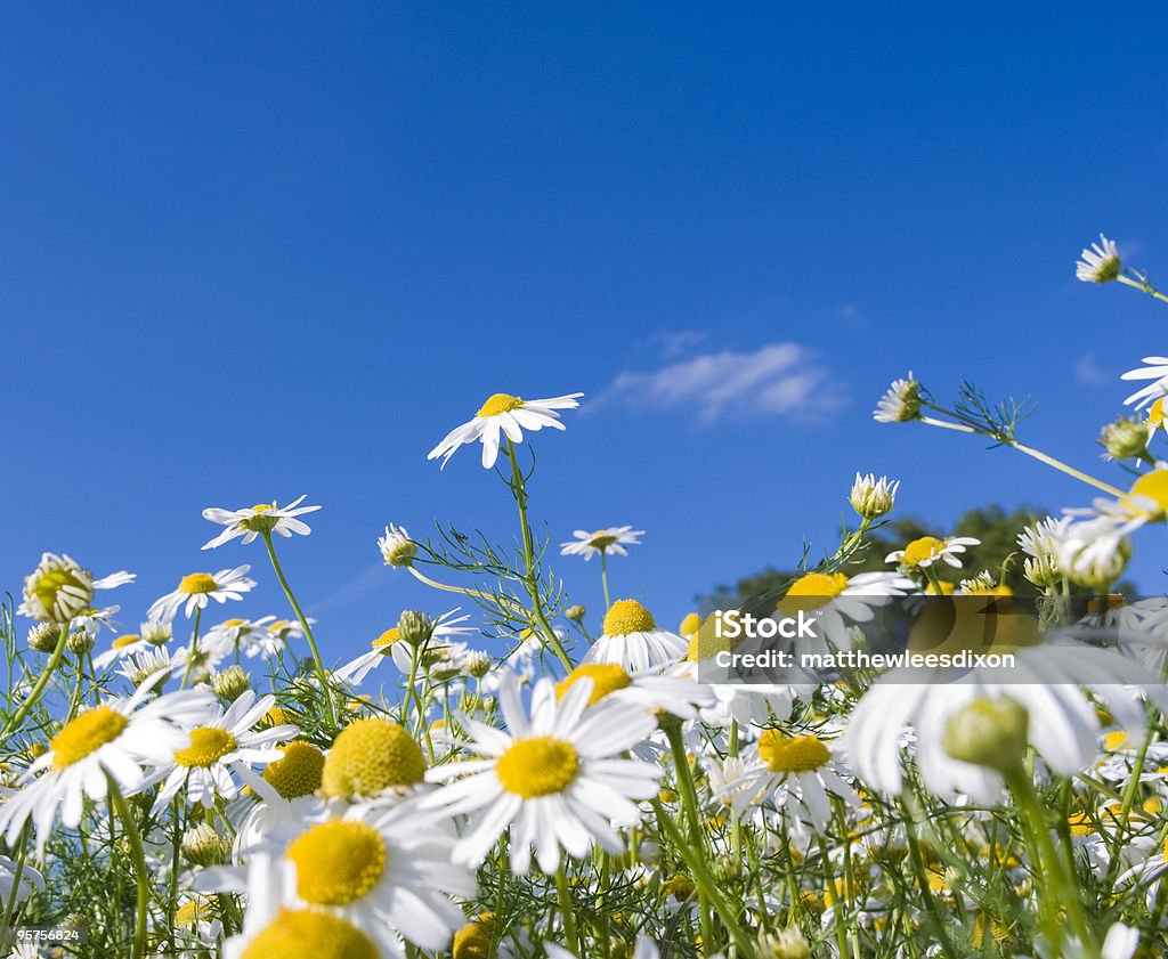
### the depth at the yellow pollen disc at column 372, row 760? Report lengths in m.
0.22 meters.

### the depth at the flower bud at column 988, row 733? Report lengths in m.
0.17 meters.

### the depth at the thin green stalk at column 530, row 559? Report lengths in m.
0.34 meters.

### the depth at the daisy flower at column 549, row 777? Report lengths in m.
0.21 meters.

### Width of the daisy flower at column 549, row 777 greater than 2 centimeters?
Yep.

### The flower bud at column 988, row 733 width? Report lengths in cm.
1 centimeter.

